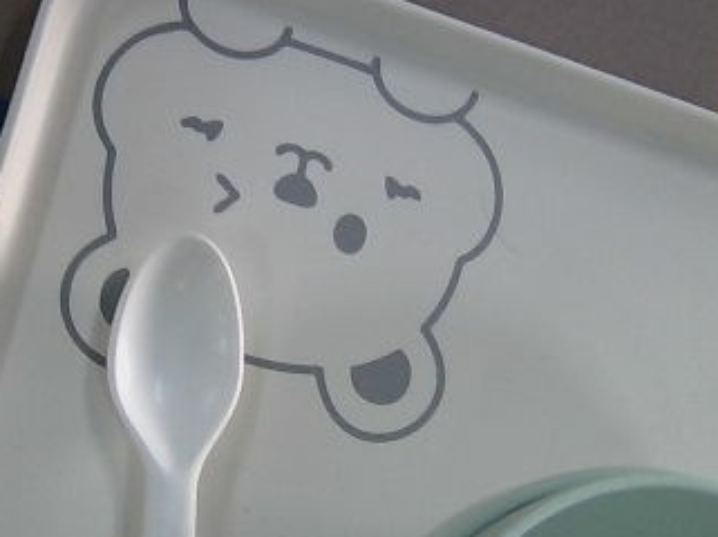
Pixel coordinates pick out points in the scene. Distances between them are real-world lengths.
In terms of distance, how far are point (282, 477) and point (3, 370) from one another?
7.4 cm

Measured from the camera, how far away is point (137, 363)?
245 millimetres

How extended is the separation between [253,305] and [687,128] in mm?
137

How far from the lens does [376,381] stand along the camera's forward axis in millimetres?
274

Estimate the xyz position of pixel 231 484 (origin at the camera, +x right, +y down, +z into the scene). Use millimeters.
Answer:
(-32, 54, 258)

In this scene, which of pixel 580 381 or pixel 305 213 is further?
pixel 580 381

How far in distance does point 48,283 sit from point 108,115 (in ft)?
0.149

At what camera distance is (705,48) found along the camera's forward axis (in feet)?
1.056

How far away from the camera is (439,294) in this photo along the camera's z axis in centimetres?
28.3

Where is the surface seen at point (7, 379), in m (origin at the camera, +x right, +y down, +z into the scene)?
(-0.084, 0.027, 0.243)

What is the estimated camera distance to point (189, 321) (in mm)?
251

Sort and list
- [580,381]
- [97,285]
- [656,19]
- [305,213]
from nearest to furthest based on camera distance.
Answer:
1. [97,285]
2. [305,213]
3. [580,381]
4. [656,19]

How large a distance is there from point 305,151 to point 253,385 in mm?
63

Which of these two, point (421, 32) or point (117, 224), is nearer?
point (117, 224)

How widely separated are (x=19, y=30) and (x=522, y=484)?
17.7 centimetres

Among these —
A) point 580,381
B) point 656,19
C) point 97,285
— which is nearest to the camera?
point 97,285

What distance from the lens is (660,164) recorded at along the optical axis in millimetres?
310

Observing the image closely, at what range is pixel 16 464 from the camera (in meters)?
0.241

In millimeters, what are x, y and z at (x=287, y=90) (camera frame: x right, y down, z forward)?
(-19, -47, 275)

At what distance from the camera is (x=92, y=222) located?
0.254m

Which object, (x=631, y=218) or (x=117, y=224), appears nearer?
(x=117, y=224)

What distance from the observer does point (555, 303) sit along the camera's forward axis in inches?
11.56

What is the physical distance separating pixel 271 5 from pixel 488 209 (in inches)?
3.18
